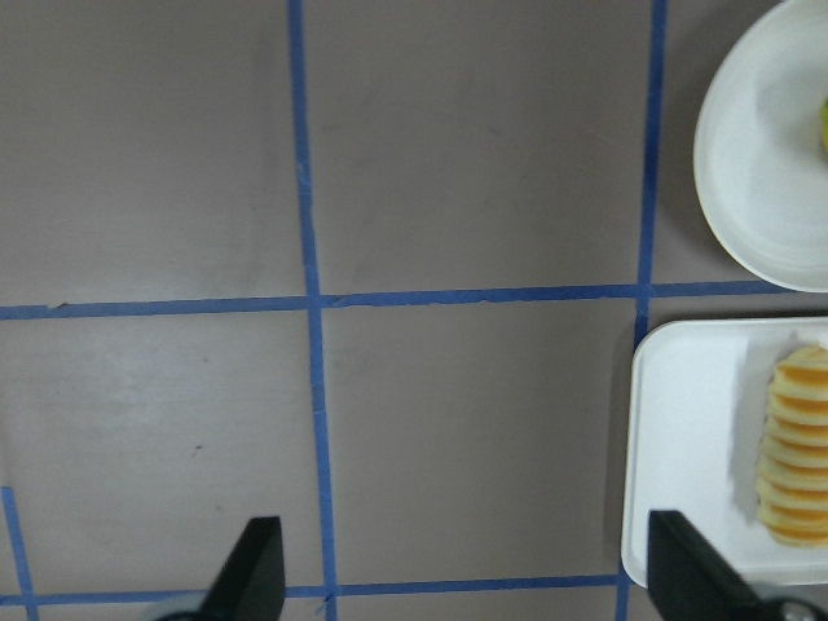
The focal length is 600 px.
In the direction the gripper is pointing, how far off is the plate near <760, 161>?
27.0 centimeters
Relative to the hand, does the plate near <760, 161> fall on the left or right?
right
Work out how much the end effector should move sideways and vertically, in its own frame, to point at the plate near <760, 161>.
right: 22.3 centimeters, then up: 13.2 centimeters
